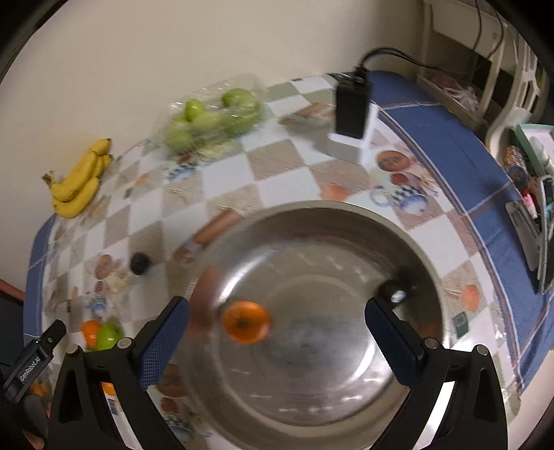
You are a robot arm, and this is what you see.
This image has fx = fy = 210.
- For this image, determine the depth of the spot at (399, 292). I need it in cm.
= 15.4
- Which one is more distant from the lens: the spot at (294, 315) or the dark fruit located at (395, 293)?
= spot at (294, 315)
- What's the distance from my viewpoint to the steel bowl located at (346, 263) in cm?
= 19.0
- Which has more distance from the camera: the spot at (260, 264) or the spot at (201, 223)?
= spot at (201, 223)
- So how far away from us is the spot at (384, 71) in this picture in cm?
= 35.5
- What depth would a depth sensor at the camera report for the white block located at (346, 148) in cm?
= 22.7
